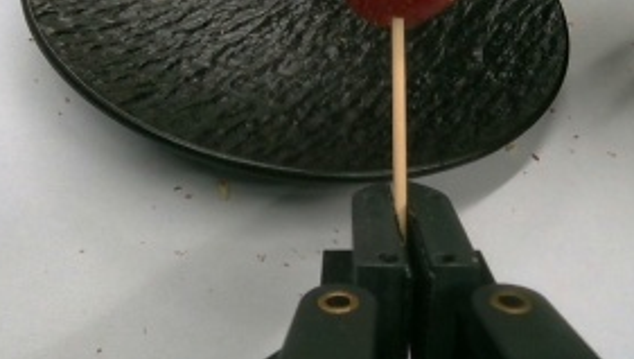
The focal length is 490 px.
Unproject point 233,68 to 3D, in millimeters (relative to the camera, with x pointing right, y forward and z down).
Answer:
(-29, 174, -38)

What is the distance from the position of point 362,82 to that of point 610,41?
0.142 metres

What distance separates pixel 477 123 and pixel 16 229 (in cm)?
14.4

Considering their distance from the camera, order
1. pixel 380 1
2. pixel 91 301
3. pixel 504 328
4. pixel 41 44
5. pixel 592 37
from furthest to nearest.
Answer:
pixel 592 37, pixel 41 44, pixel 91 301, pixel 380 1, pixel 504 328

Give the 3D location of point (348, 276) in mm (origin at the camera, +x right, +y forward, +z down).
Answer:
(6, 84, 17)

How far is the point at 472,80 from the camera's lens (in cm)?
18.2

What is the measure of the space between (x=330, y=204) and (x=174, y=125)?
53 millimetres

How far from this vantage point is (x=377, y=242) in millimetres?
83

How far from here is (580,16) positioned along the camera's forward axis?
0.243 metres

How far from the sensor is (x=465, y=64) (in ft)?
0.622

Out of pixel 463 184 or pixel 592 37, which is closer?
pixel 463 184

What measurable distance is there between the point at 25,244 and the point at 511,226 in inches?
5.84

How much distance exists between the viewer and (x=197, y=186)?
0.518 ft

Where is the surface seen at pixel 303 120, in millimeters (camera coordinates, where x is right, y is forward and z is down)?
(-4, 161, -19)

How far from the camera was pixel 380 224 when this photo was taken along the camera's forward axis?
0.088 m

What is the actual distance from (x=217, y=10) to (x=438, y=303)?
0.519 ft

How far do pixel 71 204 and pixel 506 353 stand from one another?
0.133 m

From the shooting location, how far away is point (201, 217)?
15.1 cm

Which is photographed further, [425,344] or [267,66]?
[267,66]

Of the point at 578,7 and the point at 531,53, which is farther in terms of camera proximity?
the point at 578,7

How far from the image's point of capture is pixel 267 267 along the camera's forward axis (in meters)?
0.144

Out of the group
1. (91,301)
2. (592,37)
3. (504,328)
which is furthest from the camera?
(592,37)

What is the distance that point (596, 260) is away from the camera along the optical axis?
15.7 cm
